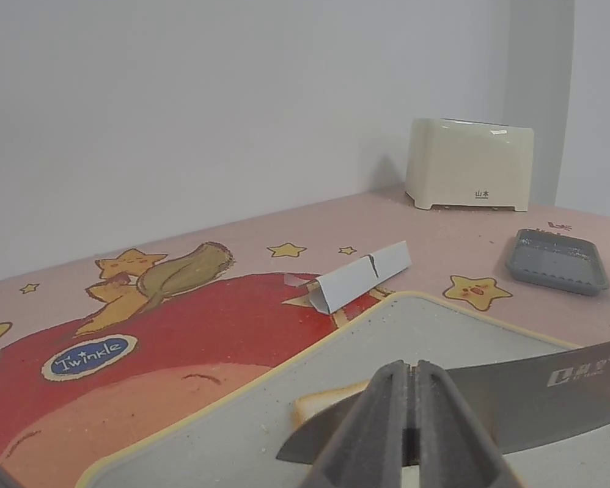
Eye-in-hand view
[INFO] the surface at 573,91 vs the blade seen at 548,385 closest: blade seen at 548,385
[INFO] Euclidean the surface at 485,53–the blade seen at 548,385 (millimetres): 1188
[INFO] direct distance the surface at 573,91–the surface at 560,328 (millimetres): 1242
